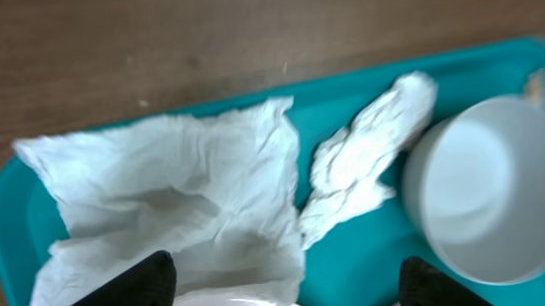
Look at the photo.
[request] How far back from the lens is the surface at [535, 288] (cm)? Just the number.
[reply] 26
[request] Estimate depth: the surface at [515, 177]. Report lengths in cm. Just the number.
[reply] 24
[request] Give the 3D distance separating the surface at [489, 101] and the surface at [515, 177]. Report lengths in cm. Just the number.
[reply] 9
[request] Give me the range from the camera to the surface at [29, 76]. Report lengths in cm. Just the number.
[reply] 21
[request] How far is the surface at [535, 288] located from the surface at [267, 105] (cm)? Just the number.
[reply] 27
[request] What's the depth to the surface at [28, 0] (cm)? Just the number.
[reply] 21
